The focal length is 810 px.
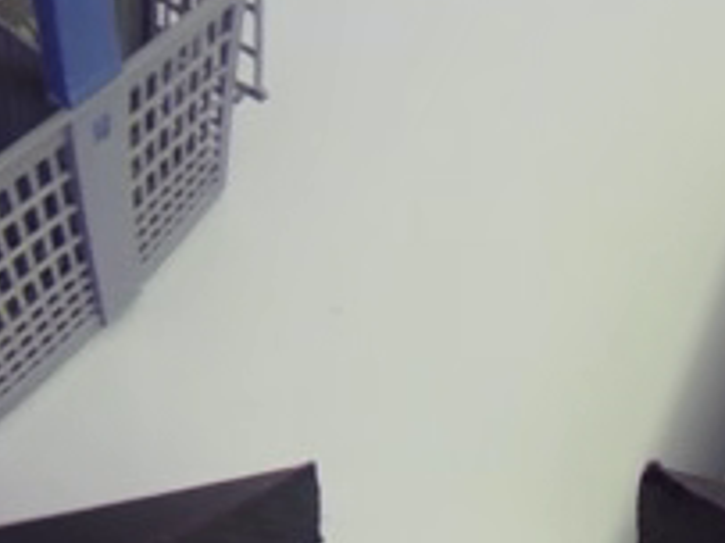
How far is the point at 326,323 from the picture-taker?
309 mm

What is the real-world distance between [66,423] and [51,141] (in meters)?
0.119

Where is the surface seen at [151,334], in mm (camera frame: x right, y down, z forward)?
(-79, 23, 295)

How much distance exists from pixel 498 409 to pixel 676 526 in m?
0.205

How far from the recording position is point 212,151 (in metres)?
0.292

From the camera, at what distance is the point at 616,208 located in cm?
36.5

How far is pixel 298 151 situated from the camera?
1.158 ft

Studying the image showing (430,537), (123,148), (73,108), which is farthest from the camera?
(430,537)

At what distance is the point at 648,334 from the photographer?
13.02 inches

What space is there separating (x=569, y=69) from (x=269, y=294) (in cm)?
21.3

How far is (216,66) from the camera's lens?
0.250 m

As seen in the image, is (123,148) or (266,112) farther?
(266,112)

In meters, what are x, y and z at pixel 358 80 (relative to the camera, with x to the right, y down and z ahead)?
(-0.003, -0.091, 0.383)

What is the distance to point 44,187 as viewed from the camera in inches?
7.97

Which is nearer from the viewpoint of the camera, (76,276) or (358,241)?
(76,276)

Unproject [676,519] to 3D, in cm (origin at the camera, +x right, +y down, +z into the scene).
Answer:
(4.1, 3.3, 9.8)

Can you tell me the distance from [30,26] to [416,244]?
0.176m

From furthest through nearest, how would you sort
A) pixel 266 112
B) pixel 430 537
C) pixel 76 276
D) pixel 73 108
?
pixel 266 112
pixel 430 537
pixel 76 276
pixel 73 108

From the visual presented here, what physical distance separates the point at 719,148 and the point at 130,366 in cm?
31.6

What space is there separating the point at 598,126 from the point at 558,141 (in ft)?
0.092

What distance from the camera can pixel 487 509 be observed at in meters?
0.279

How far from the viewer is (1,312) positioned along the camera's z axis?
0.719 feet

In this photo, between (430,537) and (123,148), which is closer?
(123,148)
